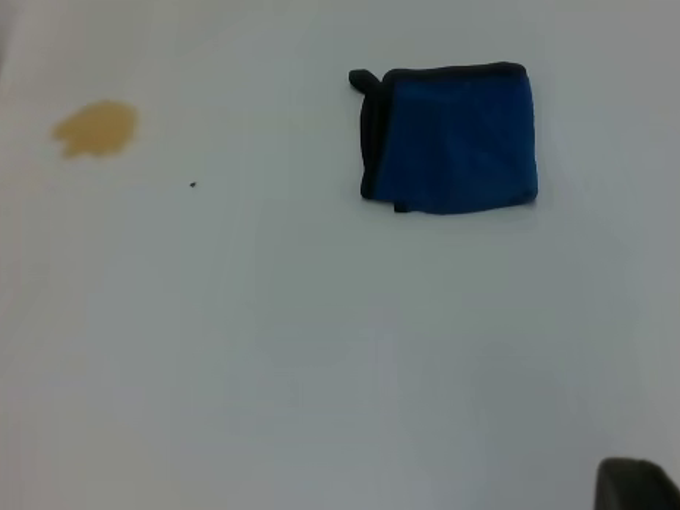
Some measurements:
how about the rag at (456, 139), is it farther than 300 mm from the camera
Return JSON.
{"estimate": true}
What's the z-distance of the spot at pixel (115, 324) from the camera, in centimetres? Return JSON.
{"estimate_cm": 54.4}
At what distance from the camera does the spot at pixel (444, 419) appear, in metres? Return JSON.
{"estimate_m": 0.502}
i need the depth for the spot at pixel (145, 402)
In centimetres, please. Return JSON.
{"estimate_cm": 51.8}
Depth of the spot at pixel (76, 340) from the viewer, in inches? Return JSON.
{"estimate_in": 21.3}
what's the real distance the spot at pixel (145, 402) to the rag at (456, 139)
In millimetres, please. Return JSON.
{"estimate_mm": 258}
